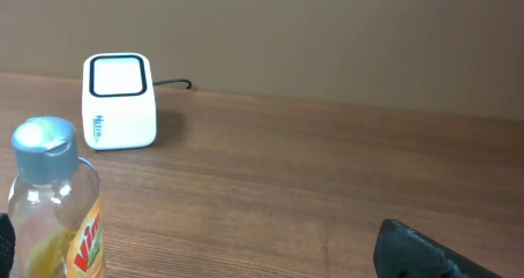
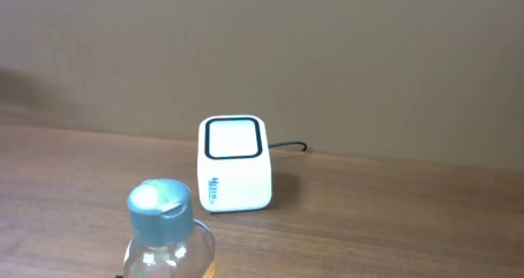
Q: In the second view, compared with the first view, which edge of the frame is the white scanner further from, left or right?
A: left
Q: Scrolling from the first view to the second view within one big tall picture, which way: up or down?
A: up
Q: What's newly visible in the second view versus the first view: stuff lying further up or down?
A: up
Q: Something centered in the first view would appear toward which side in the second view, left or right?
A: right
